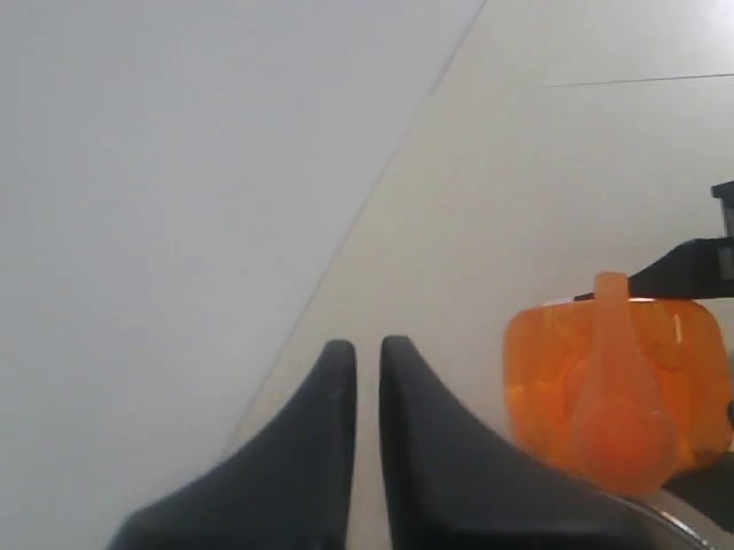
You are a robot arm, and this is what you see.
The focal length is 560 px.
farther from camera (the point at (104,147) vs the point at (514,220)):
the point at (514,220)
distance the point at (104,147) to the point at (187,228):
92 mm
deeper of the point at (187,228) and the point at (575,84):
the point at (575,84)
the point at (88,160) depth:
391 mm
the point at (625,52) depth estimate:
643 mm
distance the point at (88,160) to the point at (514,220):
374 mm
